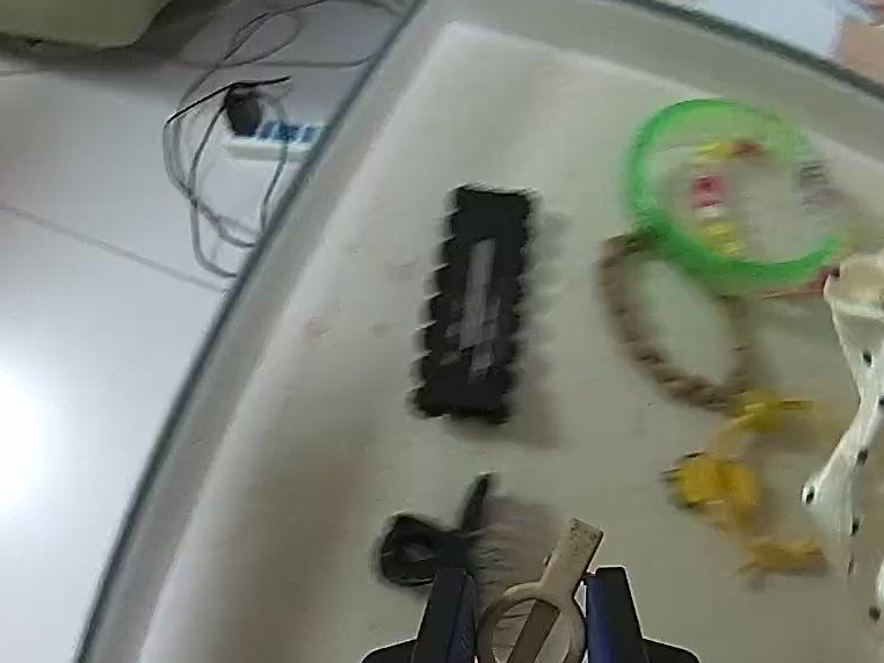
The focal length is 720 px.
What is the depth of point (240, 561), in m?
0.180
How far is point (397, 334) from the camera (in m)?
0.209
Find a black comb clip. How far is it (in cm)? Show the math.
Pixel: (479, 305)
Edges: (428, 299), (526, 310)
Apparent size = √((526 − 428)² + (310 − 299)²) = 99 px
True size ≈ 2.9 cm
Depth = focal length × true size ÷ apparent size = 720 × 2.9 ÷ 99 = 21.1 cm
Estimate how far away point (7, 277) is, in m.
0.806
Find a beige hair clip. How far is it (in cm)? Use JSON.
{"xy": [531, 641], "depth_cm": 12.8}
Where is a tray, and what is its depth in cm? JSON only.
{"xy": [247, 357], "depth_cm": 19.2}
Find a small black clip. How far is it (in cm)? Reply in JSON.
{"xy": [427, 548], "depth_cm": 17.0}
